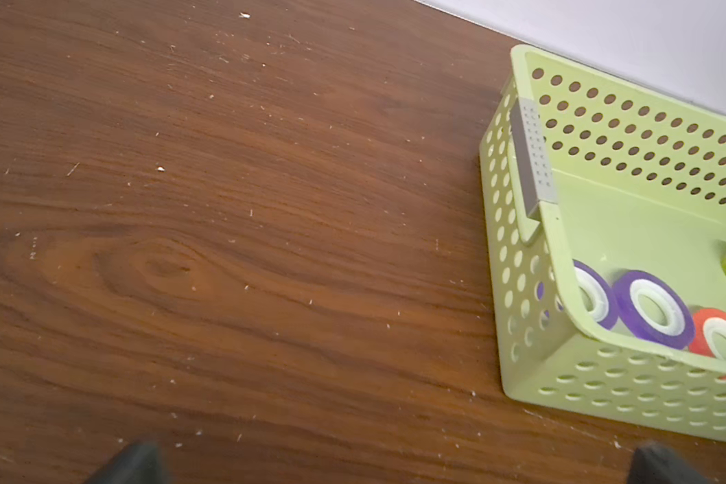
Operator: The purple roll at pixel (x=652, y=309): left or right of the hand?
Robot: right
Operator: Determine if the end effector, advanced 40 cm along its pointing direction, would still be short of the purple roll at pixel (x=652, y=309). True or false?
Robot: false
Operator: Figure out whether the pale green storage box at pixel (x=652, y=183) lies left or right of the hand.
Robot: right
Operator: What forward advance puts the fingertips level with the pale green storage box?
Robot: 28.8 cm
